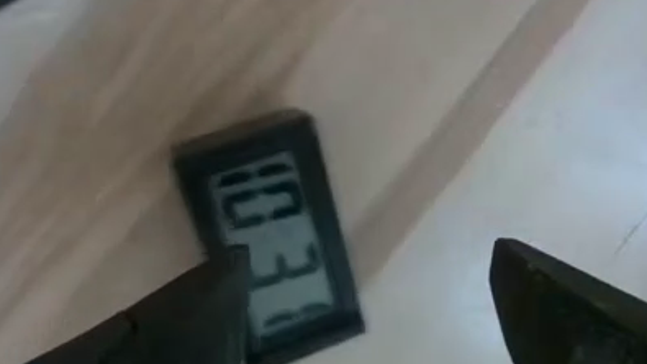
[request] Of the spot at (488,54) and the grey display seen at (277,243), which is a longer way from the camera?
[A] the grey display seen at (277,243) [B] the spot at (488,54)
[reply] [B] the spot at (488,54)
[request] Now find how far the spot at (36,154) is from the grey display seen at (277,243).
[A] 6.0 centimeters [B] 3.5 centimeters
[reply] [A] 6.0 centimeters
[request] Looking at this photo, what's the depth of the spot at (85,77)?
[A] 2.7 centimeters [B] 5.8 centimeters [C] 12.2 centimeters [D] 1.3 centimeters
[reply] [C] 12.2 centimeters
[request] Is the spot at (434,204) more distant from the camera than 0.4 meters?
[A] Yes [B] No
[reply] [B] No
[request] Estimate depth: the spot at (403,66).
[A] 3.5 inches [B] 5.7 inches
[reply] [B] 5.7 inches
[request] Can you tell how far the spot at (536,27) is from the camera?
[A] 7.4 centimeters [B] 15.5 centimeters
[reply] [B] 15.5 centimeters
